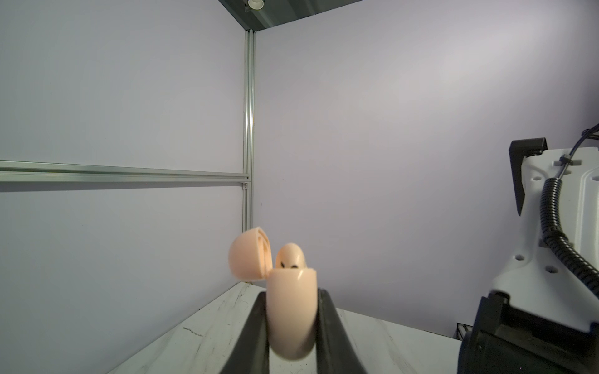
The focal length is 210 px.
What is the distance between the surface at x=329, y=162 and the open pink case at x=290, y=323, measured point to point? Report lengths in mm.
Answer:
about 696 mm
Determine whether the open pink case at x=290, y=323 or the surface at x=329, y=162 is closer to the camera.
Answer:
the open pink case at x=290, y=323
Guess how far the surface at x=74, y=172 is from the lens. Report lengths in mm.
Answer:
about 383 mm
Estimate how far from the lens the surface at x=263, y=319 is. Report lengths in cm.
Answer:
about 7.5 cm
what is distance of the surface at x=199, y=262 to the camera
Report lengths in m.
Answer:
about 0.674 m
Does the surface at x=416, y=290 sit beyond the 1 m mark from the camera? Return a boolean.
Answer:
false
